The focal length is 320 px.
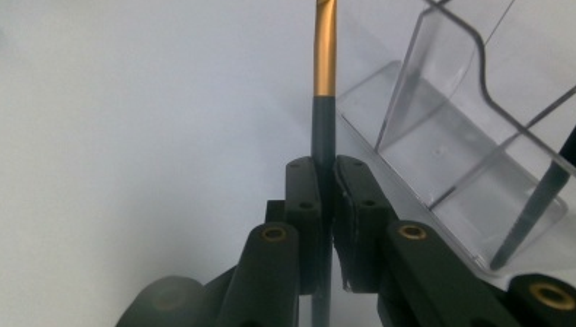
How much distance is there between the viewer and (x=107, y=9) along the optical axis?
9.90 inches

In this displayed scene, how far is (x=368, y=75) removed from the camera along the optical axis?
198 mm

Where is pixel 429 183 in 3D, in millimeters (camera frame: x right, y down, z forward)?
(75, 10, 165)

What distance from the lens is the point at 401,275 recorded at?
0.201 feet

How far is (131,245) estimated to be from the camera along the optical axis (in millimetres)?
172

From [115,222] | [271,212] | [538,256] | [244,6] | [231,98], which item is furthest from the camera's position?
[244,6]

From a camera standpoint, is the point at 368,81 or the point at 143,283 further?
the point at 368,81

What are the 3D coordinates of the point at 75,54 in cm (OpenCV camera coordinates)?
(-15.7, -8.0, 23.5)

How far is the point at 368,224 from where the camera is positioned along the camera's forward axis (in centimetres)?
7.4

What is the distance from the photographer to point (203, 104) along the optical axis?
204 millimetres

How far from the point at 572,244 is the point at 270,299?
0.557ft

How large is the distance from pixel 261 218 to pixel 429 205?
87 mm

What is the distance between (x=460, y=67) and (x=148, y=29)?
0.699 ft

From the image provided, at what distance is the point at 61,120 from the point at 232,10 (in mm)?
140

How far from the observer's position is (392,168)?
170 millimetres

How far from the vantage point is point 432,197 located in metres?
0.161

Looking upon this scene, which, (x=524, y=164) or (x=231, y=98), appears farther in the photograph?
(x=231, y=98)

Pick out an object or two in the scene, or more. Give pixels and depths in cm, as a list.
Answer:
- brush (322,127): 9.3 cm
